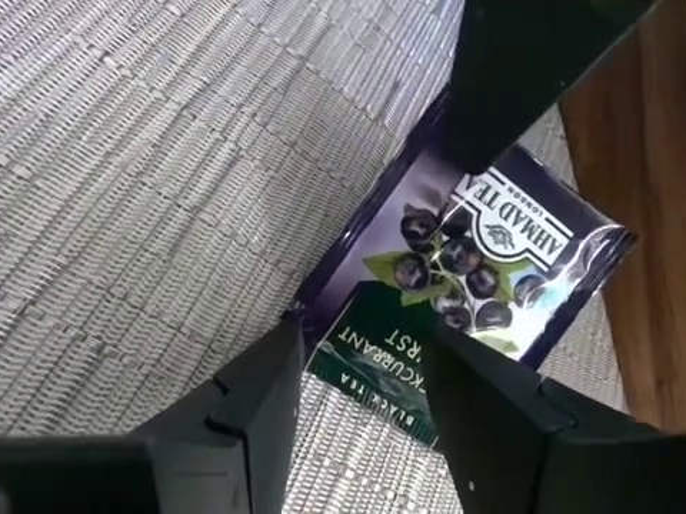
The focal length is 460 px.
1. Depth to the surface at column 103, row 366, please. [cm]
8.6 centimetres
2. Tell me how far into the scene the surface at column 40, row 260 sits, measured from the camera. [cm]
8.4 centimetres
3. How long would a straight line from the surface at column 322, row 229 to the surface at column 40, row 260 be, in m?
0.061 metres
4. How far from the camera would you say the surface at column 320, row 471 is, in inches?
4.1 inches
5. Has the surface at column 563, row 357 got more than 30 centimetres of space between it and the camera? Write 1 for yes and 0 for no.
0
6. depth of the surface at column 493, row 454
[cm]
7.2 centimetres
